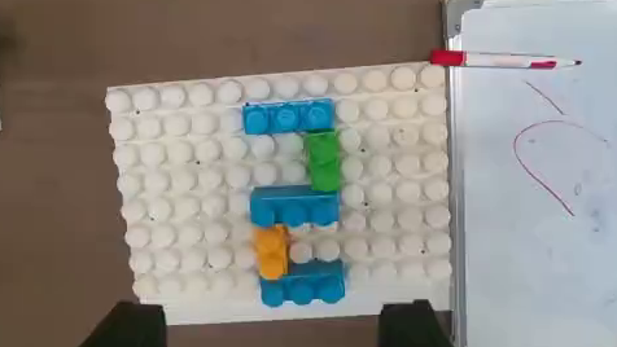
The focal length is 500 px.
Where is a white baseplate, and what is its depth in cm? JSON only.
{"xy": [186, 201], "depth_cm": 57.2}
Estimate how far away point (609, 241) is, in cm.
57.6
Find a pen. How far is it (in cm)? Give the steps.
Location: (506, 61)
Endpoints: (429, 57), (581, 62)
Size in the image = √((581 - 429)² + (62 - 57)²) = 152 px
Actual size ≈ 16.7 cm
Depth = focal length × actual size / size in the image = 500 × 16.7 / 152 = 54.9 cm
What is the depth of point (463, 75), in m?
0.546
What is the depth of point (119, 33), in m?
0.578
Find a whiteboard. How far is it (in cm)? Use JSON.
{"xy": [615, 253], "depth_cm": 57.9}
